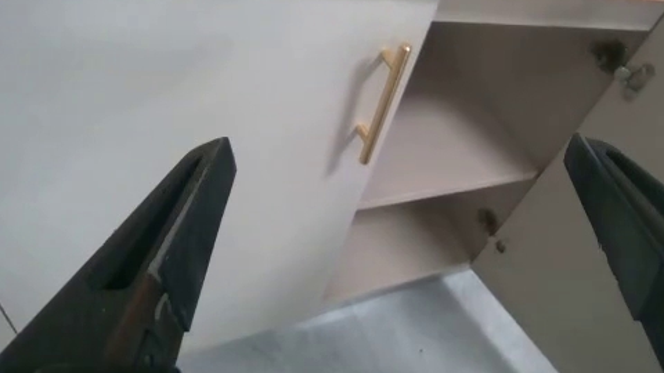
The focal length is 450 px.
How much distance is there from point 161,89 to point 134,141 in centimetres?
5.3

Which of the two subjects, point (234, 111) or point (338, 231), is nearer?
point (234, 111)

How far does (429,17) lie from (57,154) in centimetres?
30.5

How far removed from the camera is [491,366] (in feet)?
3.106

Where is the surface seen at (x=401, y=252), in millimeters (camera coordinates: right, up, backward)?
(144, -133, -913)

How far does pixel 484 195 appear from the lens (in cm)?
87.7

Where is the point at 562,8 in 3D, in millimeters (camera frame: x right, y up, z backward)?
(237, 183, -436)

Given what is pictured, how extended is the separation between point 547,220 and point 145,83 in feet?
2.223

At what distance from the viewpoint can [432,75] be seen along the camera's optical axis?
2.937 feet

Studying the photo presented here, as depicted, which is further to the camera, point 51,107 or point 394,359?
point 394,359

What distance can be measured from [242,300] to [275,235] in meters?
0.153

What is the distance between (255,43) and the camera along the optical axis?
32.5 centimetres

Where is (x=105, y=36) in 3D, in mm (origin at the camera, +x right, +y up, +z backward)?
(-136, 91, -280)

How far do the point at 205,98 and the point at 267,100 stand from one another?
5.0 cm

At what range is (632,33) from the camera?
0.574 metres

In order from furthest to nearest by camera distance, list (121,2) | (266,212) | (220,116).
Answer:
(266,212) → (220,116) → (121,2)

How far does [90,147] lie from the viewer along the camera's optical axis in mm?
338

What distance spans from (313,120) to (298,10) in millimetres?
117

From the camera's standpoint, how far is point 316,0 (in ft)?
1.042

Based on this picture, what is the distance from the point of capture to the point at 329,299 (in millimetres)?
810

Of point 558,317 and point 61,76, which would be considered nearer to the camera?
point 61,76

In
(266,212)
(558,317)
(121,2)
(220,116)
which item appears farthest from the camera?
(558,317)

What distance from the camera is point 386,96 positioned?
1.340 ft
